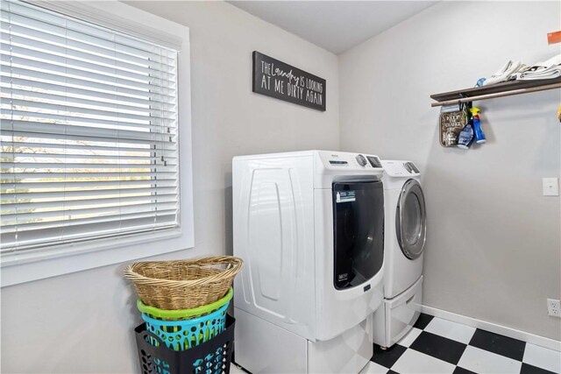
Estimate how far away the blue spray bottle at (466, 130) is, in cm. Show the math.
Opposite edges: (470, 104), (461, 148)
Physical size ≈ 34.4 cm
Size in pixels = √((470 − 461)² + (148 − 104)²) = 45 px
Focal length ≈ 280 px
Depth = focal length × physical size / size in pixels = 280 × 34.4 / 45 = 214.0 cm
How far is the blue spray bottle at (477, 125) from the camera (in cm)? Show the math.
Opposite edges: (474, 106), (481, 143)
Physical size ≈ 28.4 cm
Size in pixels = √((481 − 474)² + (143 − 106)²) = 38 px
Depth = focal length × physical size / size in pixels = 280 × 28.4 / 38 = 209.3 cm
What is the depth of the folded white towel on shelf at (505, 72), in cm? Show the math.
Opposite edges: (481, 85), (524, 64)
Physical size ≈ 31.1 cm
Size in pixels = √((524 − 481)² + (85 − 64)²) = 48 px
Depth = focal length × physical size / size in pixels = 280 × 31.1 / 48 = 181.4 cm
